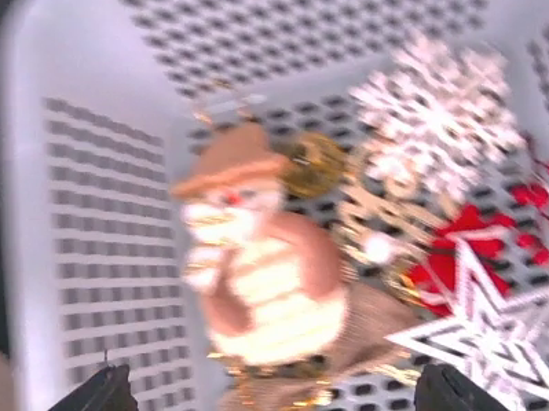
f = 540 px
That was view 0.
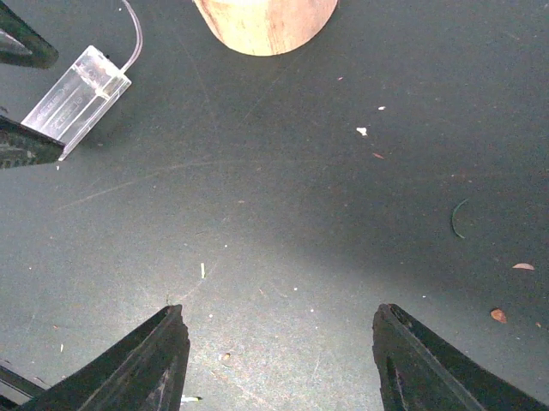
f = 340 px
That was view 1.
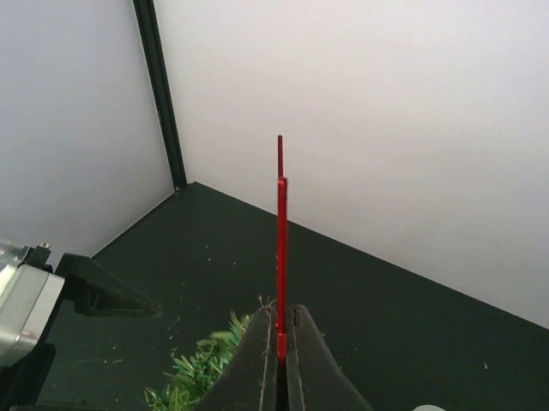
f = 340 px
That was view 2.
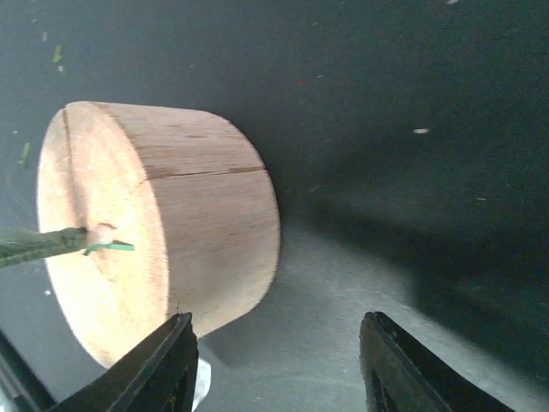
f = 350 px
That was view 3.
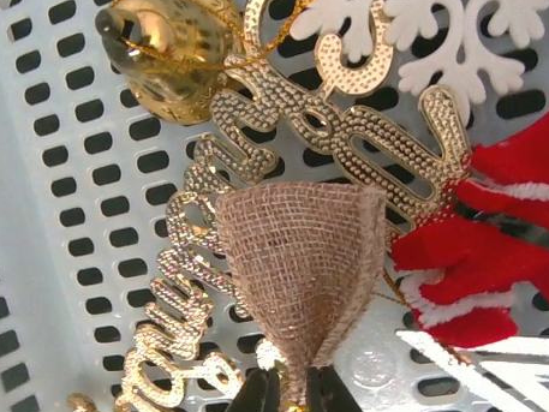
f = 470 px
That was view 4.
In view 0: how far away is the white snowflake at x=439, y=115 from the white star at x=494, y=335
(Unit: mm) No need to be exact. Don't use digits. one hundred ten millimetres
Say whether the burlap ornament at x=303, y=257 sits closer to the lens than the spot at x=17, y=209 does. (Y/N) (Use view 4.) Y
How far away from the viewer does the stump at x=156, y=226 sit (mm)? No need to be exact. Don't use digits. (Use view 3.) ninety-four millimetres
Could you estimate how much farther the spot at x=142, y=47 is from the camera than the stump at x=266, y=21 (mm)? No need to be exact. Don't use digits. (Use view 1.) fifty-one millimetres
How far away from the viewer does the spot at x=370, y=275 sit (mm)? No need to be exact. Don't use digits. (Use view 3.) one hundred ten millimetres
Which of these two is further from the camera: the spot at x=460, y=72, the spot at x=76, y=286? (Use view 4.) the spot at x=76, y=286
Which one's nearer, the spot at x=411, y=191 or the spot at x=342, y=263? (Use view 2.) the spot at x=411, y=191
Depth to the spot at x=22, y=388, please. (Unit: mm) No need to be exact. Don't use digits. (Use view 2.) two hundred nineteen millimetres
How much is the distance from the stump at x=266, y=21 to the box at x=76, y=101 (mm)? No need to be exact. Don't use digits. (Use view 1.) one hundred thirty-seven millimetres
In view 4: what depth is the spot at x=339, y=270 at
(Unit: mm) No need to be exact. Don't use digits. one hundred millimetres
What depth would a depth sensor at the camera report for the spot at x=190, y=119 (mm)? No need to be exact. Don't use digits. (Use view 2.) eight hundred thirty-four millimetres
